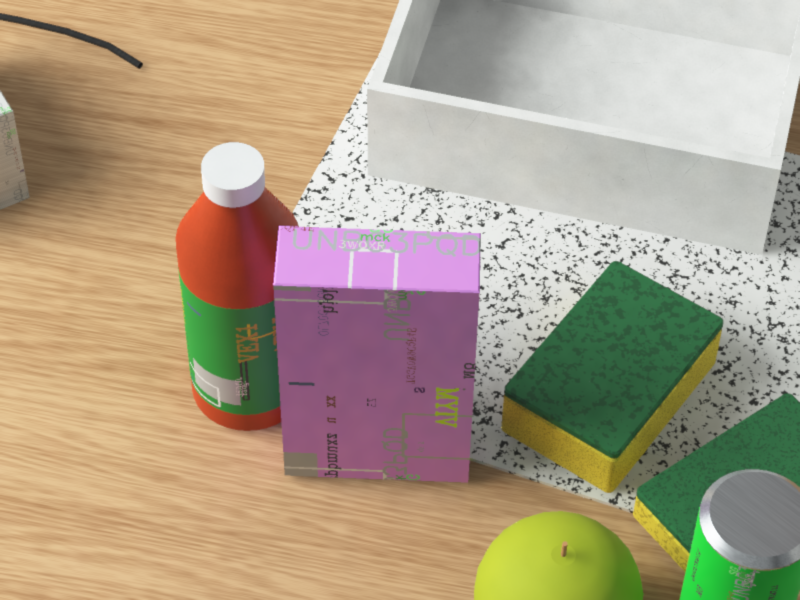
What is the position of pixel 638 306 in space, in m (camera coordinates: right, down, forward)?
(0.127, 0.003, 1.174)

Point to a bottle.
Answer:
(232, 289)

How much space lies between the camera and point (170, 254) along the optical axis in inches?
49.07

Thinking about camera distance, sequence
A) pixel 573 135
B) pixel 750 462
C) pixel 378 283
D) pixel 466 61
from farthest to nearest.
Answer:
pixel 466 61 > pixel 573 135 > pixel 750 462 > pixel 378 283

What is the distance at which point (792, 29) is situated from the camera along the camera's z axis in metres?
1.322

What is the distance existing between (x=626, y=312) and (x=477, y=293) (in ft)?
0.561

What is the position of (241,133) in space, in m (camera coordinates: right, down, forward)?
(-0.094, -0.099, 1.304)

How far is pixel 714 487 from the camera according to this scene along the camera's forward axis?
0.996 meters

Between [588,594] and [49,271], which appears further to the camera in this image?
[49,271]

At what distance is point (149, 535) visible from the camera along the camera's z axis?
113.2 centimetres

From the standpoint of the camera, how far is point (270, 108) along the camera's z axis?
1.316 meters

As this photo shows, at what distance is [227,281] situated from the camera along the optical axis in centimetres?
107.1

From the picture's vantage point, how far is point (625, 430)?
112.5cm

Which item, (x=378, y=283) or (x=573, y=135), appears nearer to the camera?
(x=378, y=283)

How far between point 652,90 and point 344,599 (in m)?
0.392

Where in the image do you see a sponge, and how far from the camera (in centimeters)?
(611, 375), 114.6 centimeters

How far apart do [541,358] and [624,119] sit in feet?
0.705

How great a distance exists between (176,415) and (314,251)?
18.4 cm

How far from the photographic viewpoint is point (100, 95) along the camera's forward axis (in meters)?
1.321
